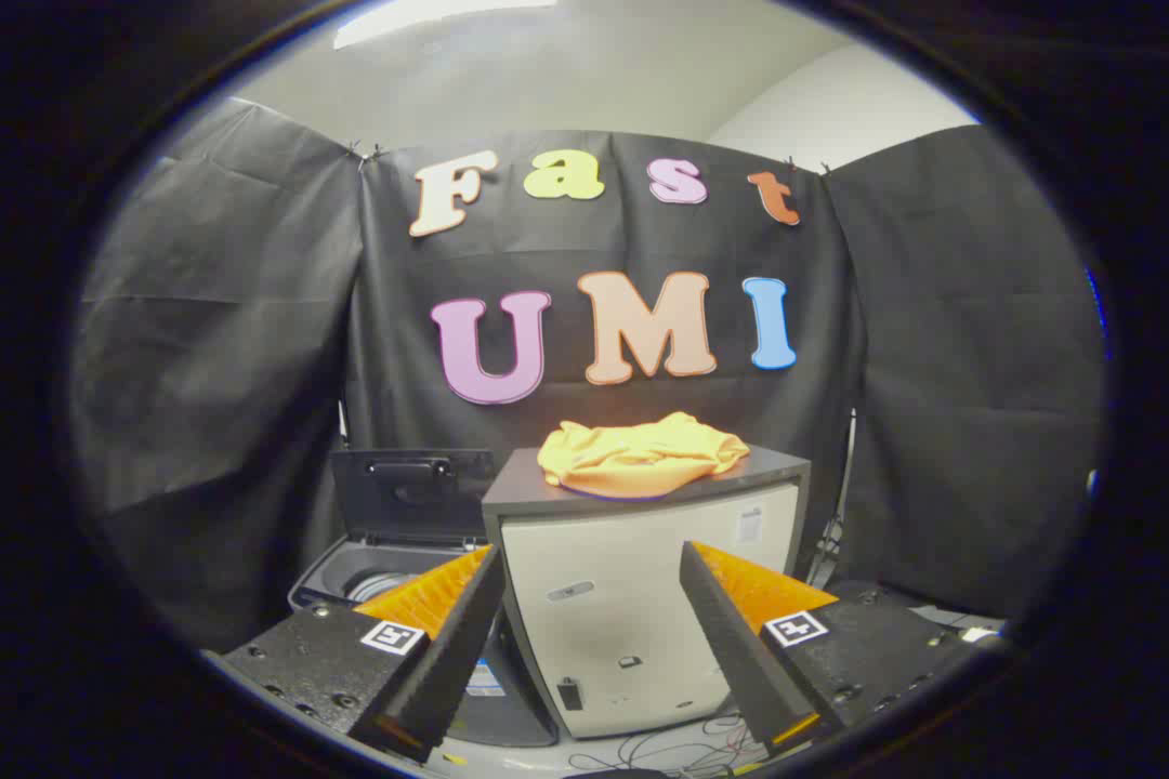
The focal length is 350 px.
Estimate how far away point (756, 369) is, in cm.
84.1
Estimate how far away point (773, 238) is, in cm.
82.8
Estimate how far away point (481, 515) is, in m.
0.59
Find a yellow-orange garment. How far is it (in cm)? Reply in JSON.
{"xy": [629, 463], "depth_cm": 34.3}
